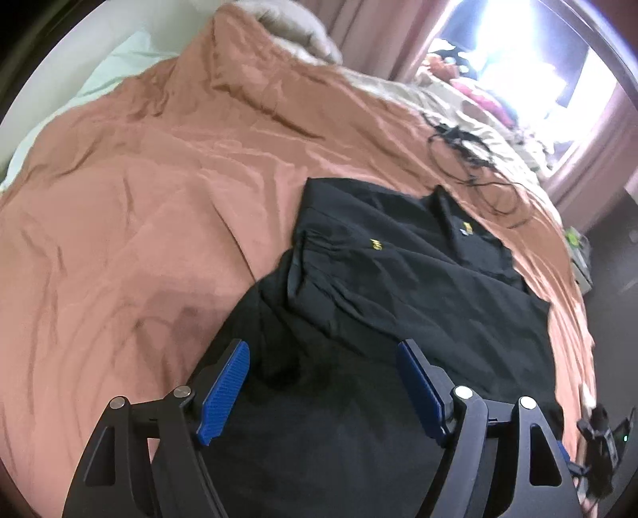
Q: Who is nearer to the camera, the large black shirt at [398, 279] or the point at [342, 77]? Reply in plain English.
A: The large black shirt at [398, 279] is closest.
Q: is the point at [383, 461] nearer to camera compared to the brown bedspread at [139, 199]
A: Yes.
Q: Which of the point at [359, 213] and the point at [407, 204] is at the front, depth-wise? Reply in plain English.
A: The nearer one is the point at [359, 213].
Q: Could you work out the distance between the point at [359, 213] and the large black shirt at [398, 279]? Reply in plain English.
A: Straight line: 0.106 m.
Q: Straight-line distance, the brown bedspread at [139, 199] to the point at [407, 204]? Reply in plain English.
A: It comes to 0.407 m.
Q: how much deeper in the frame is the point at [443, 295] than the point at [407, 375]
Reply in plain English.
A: I'd say 0.209 m.
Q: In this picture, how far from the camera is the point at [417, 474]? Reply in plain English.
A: Around 0.161 m.
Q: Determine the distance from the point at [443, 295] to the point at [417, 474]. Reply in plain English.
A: Approximately 0.229 m.
